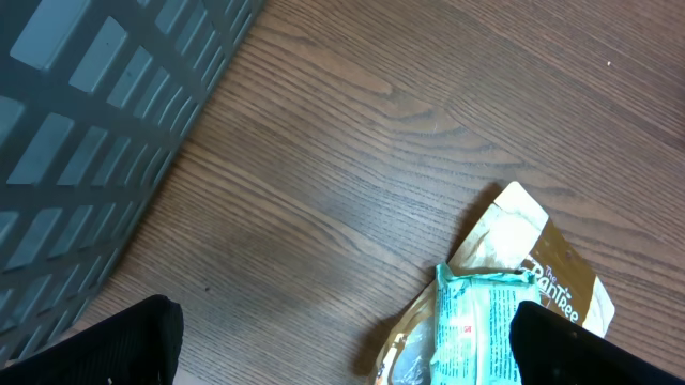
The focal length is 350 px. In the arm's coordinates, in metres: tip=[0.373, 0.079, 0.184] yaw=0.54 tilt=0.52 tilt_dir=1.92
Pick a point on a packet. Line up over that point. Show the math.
Packet: pixel (515, 241)
Going straight down, the gripper lands at: (318, 246)
Error right in the picture ≈ 0.150 m
Error up in the picture ≈ 0.007 m
Picture right, in the arm's axes = (cos(yaw), sin(yaw)) = (cos(0.54), sin(0.54)) = (0.858, 0.514)
Picture up, in the arm's axes = (-sin(yaw), cos(yaw)) = (-0.514, 0.858)
Move = error right · picture right + error up · picture up = 0.150 · (0.858, 0.514) + 0.007 · (-0.514, 0.858) = (0.125, 0.083) m
Target = tip + move = (0.373, 0.079) + (0.125, 0.083) = (0.498, 0.162) m
Length of the move = √(0.125² + 0.083²) = 0.150 m
Already lined up (within 0.02 m)? 0.150 ≥ 0.02, so no
